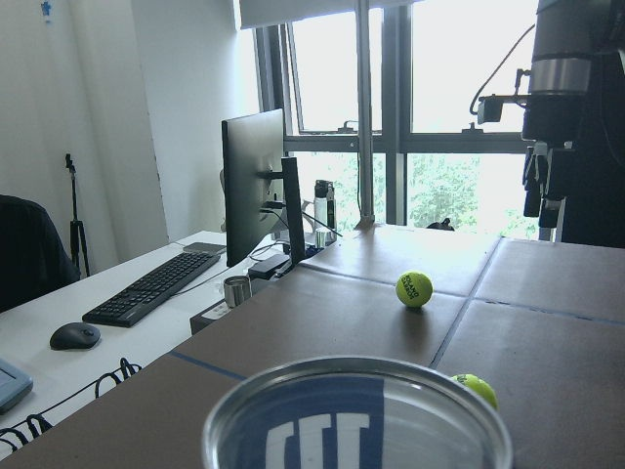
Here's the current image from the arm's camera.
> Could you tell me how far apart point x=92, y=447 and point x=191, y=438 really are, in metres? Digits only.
0.120
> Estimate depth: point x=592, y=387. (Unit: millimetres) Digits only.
609
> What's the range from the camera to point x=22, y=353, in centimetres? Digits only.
97.7
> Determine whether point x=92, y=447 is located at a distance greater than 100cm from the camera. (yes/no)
no
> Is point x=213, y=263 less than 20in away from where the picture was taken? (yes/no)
no
